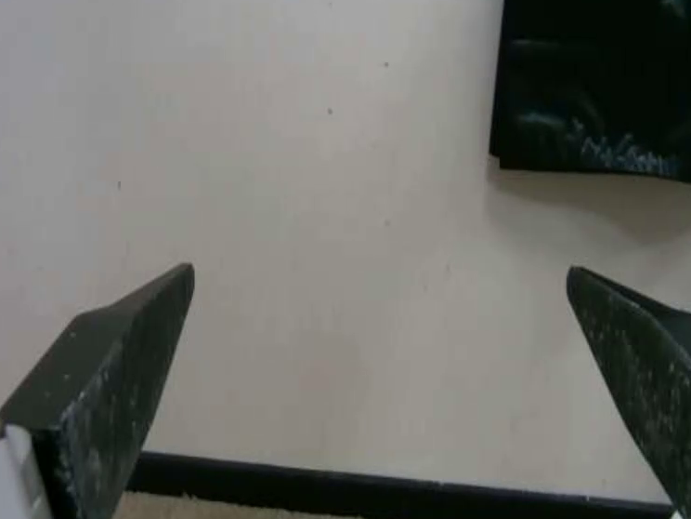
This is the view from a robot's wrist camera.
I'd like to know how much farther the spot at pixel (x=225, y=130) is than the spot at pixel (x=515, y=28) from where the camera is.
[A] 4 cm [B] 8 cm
[B] 8 cm
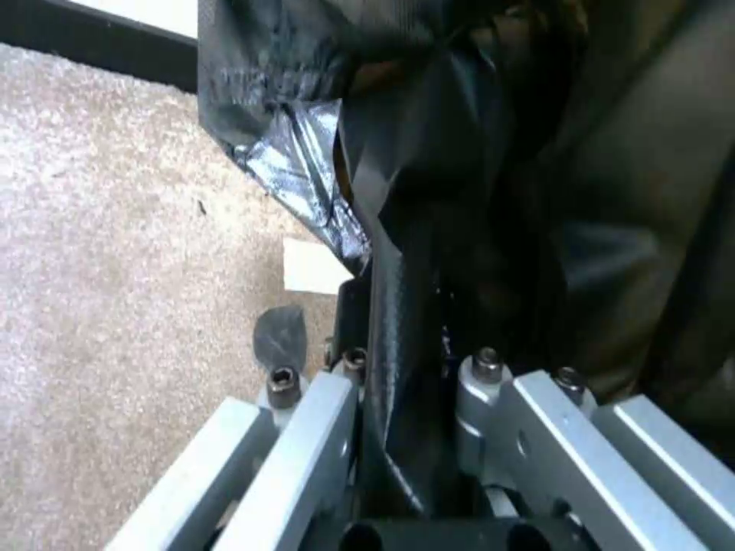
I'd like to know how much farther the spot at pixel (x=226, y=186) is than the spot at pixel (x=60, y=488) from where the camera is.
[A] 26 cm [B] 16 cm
[B] 16 cm
